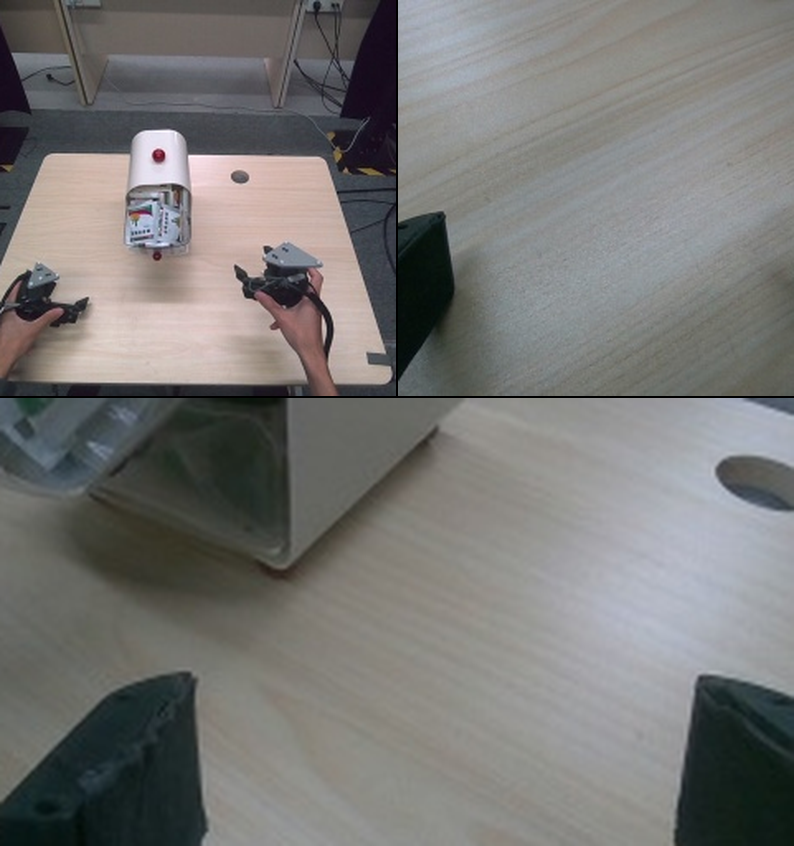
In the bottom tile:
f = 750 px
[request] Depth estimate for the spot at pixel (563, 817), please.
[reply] 8.9 in
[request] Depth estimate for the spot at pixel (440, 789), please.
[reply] 9.1 in
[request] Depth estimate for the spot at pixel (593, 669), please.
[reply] 10.8 in
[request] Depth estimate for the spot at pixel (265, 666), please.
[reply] 10.3 in
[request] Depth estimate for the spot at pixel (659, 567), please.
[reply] 12.6 in
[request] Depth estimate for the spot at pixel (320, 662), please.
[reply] 10.4 in
